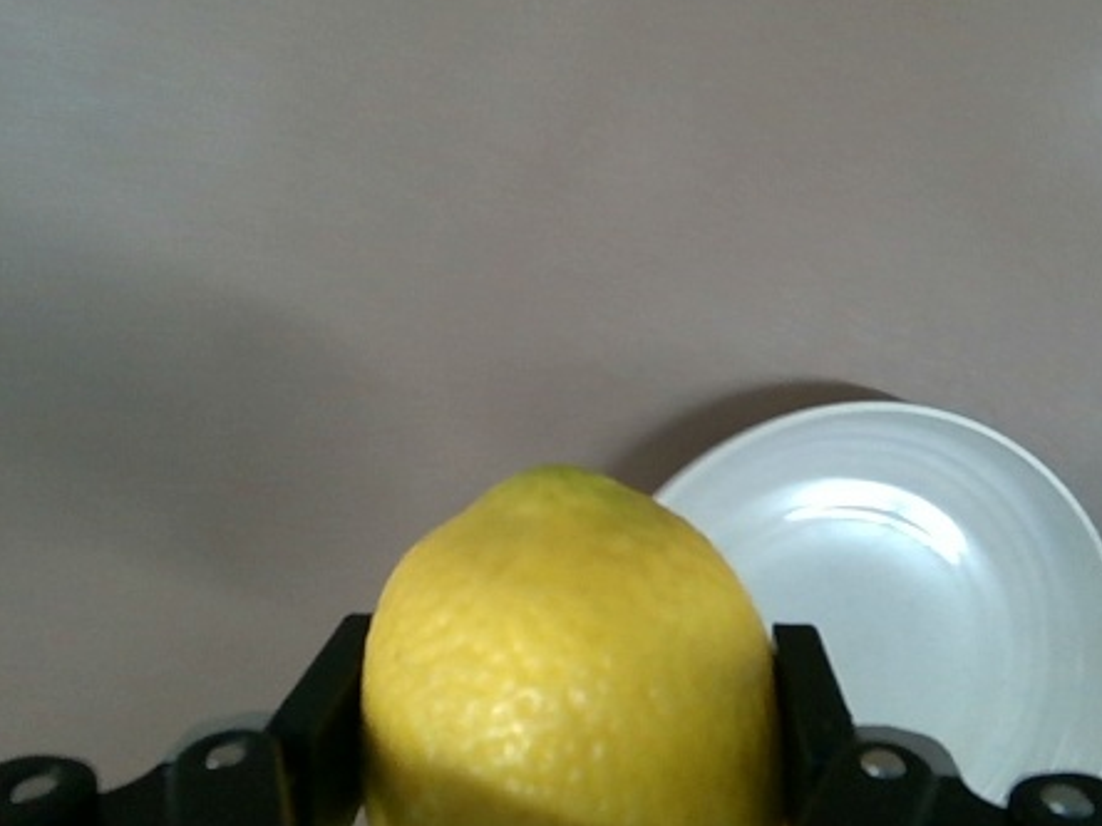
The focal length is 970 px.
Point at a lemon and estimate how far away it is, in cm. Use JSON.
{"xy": [569, 700], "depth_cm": 12.5}
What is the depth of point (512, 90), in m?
0.304
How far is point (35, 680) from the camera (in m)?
0.290
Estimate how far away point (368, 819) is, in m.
0.136
